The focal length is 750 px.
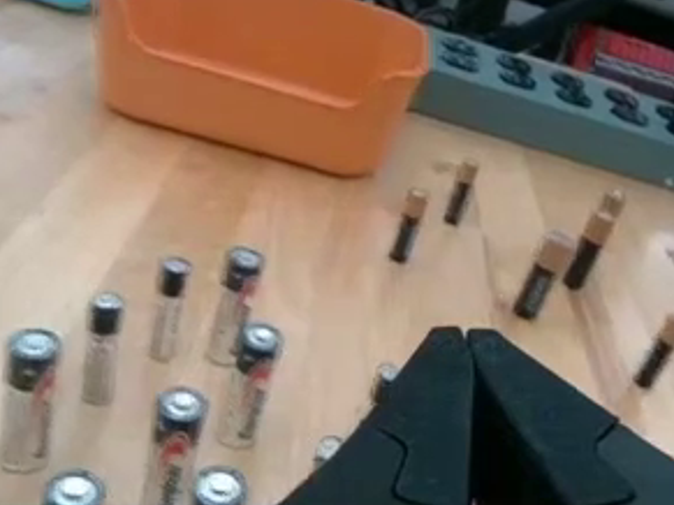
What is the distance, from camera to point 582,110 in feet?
2.009

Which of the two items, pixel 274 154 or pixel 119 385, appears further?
pixel 274 154

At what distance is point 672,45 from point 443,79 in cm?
68.1

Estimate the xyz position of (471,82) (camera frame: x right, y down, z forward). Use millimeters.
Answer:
(110, -138, 600)

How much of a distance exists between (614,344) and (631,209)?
0.652 feet

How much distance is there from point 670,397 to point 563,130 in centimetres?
29.6

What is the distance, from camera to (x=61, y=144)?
1.401 ft

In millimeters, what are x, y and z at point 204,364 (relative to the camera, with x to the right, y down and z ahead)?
(-52, 45, 310)

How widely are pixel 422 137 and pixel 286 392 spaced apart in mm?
313

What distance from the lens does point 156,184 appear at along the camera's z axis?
41.7 centimetres

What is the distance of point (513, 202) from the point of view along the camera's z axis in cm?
51.5

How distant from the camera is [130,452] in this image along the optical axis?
0.265 metres

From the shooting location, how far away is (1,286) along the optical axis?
320 mm

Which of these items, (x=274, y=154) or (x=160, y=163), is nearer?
(x=160, y=163)

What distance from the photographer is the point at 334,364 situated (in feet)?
1.080

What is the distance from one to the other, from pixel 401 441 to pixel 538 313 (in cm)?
35.0

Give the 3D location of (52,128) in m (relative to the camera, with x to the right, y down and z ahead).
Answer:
(-0.161, -0.071, 0.440)

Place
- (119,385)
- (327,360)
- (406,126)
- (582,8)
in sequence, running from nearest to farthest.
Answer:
(119,385), (327,360), (406,126), (582,8)

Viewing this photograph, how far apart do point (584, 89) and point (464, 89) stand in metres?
0.131

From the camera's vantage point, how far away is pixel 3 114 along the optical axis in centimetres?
43.8

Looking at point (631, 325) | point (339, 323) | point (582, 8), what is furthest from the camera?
point (582, 8)

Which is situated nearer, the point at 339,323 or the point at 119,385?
the point at 119,385

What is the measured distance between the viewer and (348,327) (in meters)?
0.353
